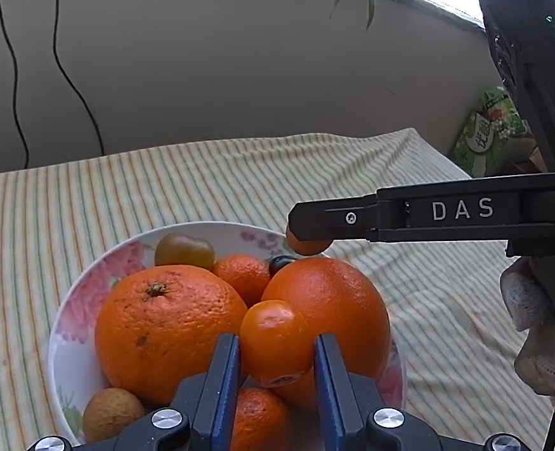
Is the green packet @ (491, 132) less than 140 cm away from where the picture was taken?
yes
Is the greenish tomato @ (182, 251) less than 13 cm away from where the picture was taken?
no
Is the small tangerine @ (274, 341) less than 5.6 cm away from where the picture was taken?
no
Is the small brown fruit @ (109, 412) less than 29 cm away from where the picture was taken?
yes
Is pixel (92, 120) less than 70 cm away from where the picture was taken?
yes
